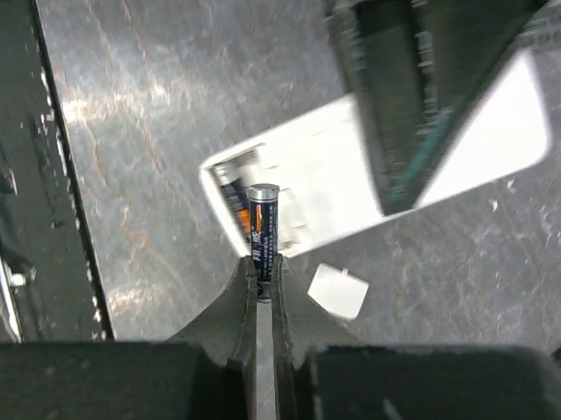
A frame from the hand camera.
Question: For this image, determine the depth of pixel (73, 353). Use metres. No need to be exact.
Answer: 0.03m

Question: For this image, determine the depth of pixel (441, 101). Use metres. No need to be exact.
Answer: 0.15m

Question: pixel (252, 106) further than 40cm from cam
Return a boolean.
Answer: false

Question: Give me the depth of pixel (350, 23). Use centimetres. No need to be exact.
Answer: 13cm

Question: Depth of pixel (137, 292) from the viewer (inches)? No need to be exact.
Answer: 13in

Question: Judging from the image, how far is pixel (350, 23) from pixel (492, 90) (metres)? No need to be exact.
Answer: 0.05m

